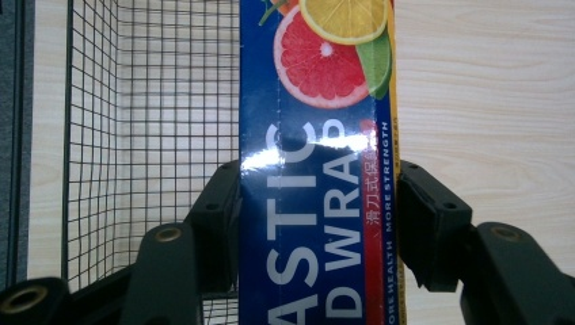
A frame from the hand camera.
<question>Depth reading at point (262, 104) (inches)? Leave out the unit.</question>
<answer>3.4</answer>
<question>How far is point (498, 111) from where the picture was taken (inches)? Leave out the unit.</question>
<answer>12.8</answer>
<question>What is the Euclidean distance between point (303, 291) and point (459, 41) (inches)? Leave out the unit.</question>
<answer>13.6</answer>
<question>Please determine how far apart point (369, 271) and point (498, 111) are. Give it in inches. Leave out the unit.</question>
<answer>13.2</answer>
